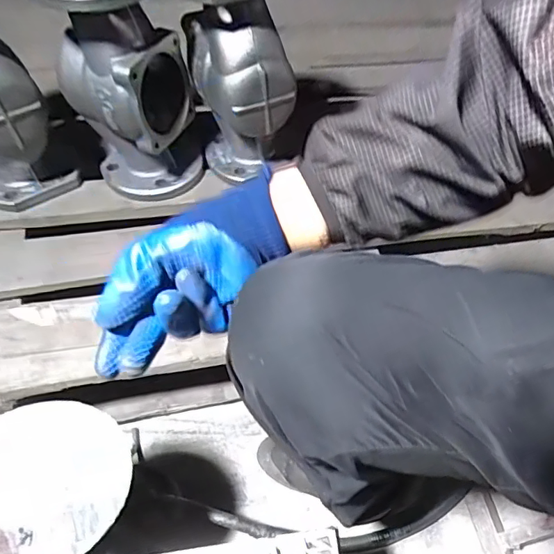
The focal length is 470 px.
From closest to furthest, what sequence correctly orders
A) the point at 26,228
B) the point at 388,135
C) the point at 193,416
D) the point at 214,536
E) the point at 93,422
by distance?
the point at 388,135, the point at 93,422, the point at 214,536, the point at 193,416, the point at 26,228

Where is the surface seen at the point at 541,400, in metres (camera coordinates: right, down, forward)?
(0.174, 0.079, 0.274)

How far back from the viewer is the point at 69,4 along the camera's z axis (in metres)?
0.647

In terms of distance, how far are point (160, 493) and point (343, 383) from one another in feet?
1.311

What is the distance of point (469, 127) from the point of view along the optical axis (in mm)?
326

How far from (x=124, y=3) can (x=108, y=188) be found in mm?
271

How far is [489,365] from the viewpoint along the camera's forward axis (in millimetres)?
271

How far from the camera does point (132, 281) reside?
1.206ft

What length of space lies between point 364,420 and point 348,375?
0.035m

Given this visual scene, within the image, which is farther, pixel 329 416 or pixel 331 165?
pixel 331 165

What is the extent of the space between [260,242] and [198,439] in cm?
43.9

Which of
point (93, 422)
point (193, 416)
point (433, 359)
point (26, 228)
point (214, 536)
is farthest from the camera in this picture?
point (26, 228)

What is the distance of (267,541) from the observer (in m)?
0.404

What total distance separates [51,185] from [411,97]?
2.138ft

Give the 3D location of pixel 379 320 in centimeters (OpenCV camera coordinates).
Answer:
(6.0, 2.6, 26.5)

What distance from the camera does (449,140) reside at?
328mm

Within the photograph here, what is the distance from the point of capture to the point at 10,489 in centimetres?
43.1

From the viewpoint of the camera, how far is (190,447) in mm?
692

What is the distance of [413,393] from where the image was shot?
26.3cm

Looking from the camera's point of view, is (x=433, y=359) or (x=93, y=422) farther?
(x=93, y=422)

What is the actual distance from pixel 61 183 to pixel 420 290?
0.709 metres

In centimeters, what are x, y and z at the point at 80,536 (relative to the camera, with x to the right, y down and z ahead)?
(-16.5, 22.5, 39.6)
